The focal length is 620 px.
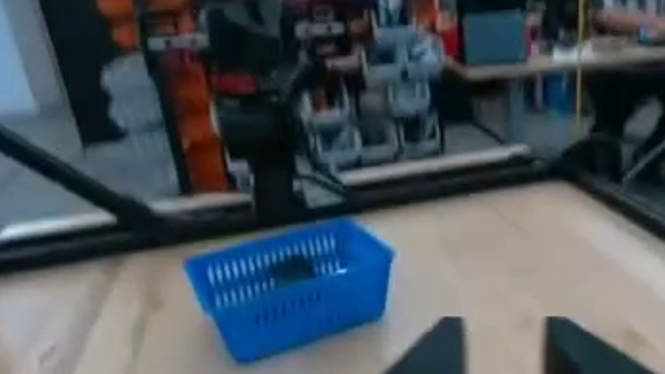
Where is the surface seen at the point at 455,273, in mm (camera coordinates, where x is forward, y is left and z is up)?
(573, -116, -81)

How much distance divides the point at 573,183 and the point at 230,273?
441 mm

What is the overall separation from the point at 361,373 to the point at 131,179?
8.732 feet

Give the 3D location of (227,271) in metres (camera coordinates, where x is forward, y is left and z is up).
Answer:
(0.559, 0.089, -0.074)

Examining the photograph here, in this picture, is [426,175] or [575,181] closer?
[575,181]

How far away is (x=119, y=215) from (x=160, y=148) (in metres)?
2.06

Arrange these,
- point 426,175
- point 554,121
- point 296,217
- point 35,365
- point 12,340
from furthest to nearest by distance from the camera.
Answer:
1. point 554,121
2. point 426,175
3. point 296,217
4. point 12,340
5. point 35,365

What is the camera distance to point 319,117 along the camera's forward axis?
2322 millimetres

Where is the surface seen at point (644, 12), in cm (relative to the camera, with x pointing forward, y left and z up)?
(256.3, -134.9, 76.3)

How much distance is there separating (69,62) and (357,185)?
3159 mm

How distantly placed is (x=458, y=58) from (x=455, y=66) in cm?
6.9

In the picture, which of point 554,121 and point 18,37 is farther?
point 18,37

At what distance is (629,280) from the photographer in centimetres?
50.2

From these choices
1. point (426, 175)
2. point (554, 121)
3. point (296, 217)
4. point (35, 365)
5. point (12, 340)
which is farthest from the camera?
point (554, 121)

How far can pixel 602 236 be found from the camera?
594mm

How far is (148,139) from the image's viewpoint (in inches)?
108.75

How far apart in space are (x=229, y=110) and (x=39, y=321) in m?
0.28

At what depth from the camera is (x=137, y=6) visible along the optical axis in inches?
96.91

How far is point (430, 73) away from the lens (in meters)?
2.21

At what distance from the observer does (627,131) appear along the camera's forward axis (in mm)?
2676

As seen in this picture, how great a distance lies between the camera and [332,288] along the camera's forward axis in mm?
486

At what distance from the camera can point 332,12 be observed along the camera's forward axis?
2.24 meters

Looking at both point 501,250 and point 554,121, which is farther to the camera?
point 554,121
